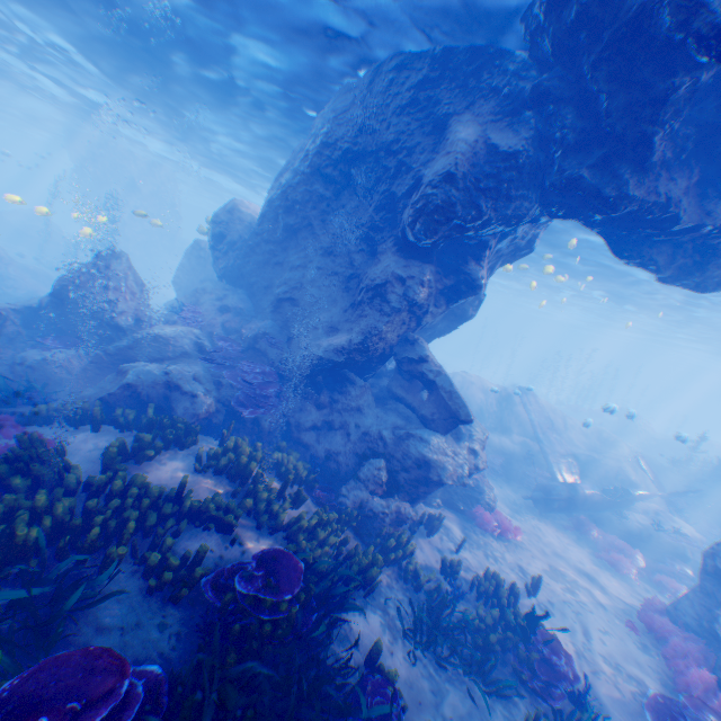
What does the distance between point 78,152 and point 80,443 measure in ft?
135

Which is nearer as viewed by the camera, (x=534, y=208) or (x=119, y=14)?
(x=534, y=208)

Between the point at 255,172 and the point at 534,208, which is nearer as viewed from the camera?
the point at 534,208

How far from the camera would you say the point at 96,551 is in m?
5.21

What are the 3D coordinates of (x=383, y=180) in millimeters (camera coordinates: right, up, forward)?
(702, 5463, 10961)

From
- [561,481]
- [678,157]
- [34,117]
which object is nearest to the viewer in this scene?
[678,157]

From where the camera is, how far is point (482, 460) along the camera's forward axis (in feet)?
39.7

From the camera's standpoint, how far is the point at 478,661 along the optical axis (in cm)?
680

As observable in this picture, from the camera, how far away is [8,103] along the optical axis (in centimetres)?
3378

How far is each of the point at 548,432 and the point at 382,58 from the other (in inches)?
758

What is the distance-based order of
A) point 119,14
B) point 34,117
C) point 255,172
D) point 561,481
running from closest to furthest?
point 119,14 < point 561,481 < point 255,172 < point 34,117

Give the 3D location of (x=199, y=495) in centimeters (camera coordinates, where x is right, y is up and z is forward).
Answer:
(-329, -276, 739)

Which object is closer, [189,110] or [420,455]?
[420,455]

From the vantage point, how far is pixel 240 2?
9.82 meters

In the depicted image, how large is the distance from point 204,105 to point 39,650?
71.8 feet

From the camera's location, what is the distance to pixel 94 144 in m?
35.3

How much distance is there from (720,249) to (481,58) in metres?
7.43

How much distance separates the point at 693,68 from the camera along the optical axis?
6.12 m

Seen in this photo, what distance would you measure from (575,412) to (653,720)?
35.5 m

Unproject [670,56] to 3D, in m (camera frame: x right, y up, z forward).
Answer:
(5.33, 5.21, 6.19)

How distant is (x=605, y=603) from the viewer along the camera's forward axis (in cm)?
1080

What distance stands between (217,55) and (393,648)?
18.4 m

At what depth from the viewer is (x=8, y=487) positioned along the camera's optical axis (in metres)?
5.54
